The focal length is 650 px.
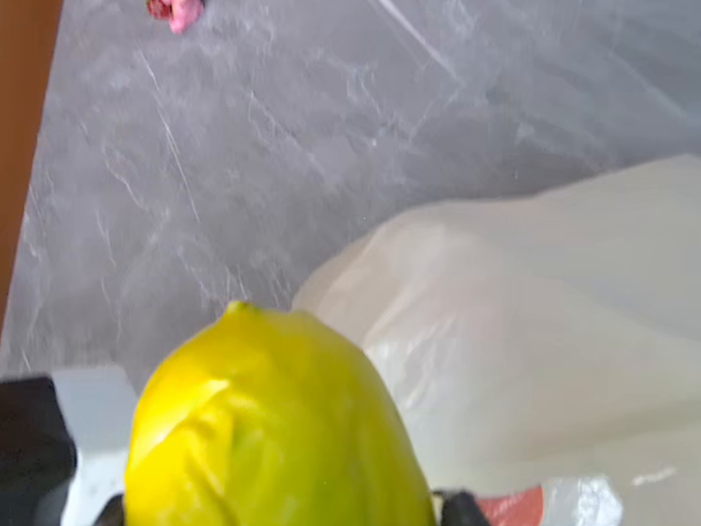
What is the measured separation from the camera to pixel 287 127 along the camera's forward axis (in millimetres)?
480

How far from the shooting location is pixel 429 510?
0.09 m

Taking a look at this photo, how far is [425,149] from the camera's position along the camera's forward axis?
1.357ft

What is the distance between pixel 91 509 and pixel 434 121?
31.0cm

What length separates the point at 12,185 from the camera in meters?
0.71

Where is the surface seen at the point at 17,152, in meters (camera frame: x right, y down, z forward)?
(-0.385, -0.120, 0.708)

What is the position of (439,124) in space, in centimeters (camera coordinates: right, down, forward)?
(5.5, -8.4, 41.0)

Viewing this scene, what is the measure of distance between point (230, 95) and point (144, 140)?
0.353 ft

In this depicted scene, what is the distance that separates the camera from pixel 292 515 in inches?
3.13

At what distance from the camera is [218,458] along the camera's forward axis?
0.270 ft

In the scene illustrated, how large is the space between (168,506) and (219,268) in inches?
16.89

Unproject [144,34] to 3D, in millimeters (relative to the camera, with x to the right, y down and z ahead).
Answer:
(-200, -208, 590)

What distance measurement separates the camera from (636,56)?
34.9 cm

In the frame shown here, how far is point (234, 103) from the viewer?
20.21 inches

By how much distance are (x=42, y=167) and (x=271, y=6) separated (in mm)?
325

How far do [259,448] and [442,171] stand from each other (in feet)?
1.11

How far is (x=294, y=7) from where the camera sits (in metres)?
0.49
